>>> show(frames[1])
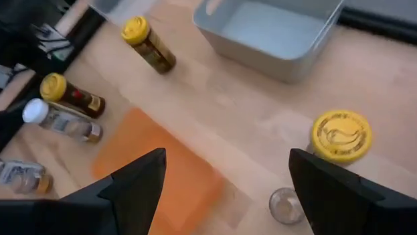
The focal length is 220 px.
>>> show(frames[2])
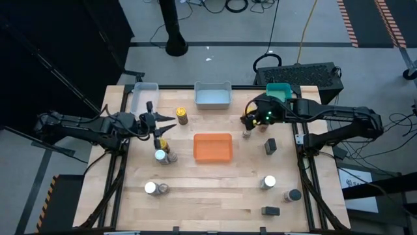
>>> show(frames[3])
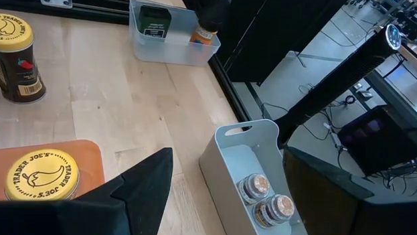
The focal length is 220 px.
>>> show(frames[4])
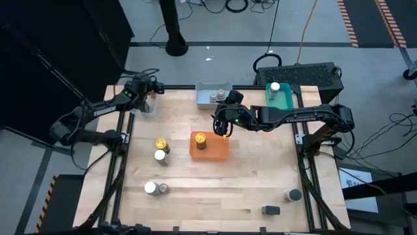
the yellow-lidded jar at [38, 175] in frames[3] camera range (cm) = 17.2
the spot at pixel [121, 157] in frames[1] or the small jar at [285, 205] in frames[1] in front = small jar at [285, 205] in frames[1]
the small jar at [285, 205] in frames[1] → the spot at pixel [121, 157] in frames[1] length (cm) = 29.2
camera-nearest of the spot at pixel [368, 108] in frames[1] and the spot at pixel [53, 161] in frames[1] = spot at pixel [368, 108] in frames[1]
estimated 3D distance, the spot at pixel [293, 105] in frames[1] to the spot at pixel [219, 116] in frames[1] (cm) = 11.5
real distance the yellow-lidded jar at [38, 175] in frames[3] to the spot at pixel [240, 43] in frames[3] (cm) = 152.5
